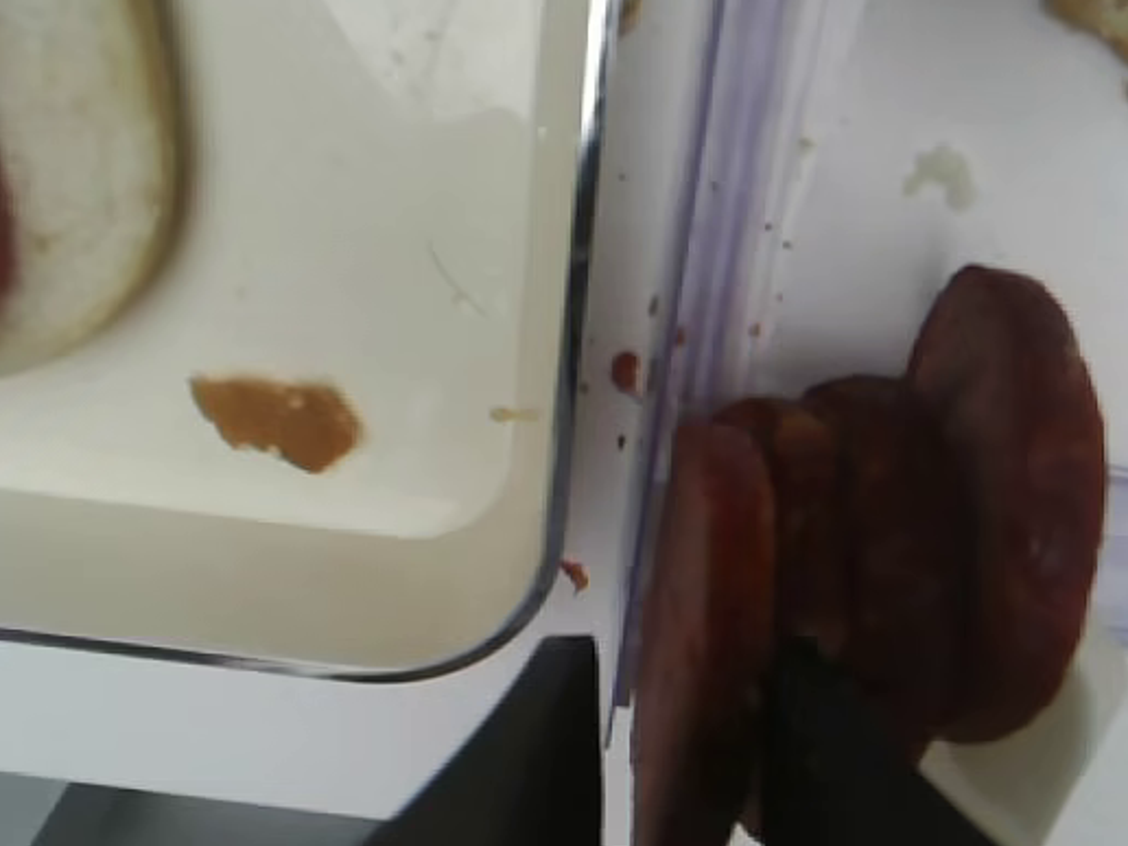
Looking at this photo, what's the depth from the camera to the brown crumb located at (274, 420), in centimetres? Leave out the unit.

17.0

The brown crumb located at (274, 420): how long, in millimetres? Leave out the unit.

24

